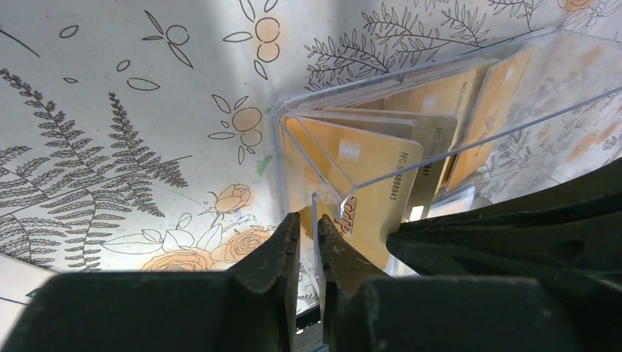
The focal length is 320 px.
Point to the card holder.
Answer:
(440, 159)

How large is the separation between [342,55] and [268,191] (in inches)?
3.00

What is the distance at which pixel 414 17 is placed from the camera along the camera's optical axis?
141 millimetres

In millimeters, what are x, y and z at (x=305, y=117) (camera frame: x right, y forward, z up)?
(-3, 131, 26)

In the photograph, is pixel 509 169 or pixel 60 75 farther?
pixel 509 169

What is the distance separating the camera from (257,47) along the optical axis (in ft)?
0.387

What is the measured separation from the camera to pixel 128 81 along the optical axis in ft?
0.346

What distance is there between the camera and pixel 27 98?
0.096 m

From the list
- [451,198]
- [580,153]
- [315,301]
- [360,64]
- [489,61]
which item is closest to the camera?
[360,64]

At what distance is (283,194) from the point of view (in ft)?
0.564

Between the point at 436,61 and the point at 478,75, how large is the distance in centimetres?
2.3

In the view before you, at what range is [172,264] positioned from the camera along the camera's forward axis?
16.7cm

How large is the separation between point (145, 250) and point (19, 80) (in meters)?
0.088

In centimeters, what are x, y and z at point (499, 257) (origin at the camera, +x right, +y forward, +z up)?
(6.0, 10.0, -2.5)

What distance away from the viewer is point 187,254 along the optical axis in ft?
0.549

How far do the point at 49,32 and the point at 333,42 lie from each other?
9.5 cm

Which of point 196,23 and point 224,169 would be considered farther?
point 224,169

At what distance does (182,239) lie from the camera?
0.523 feet
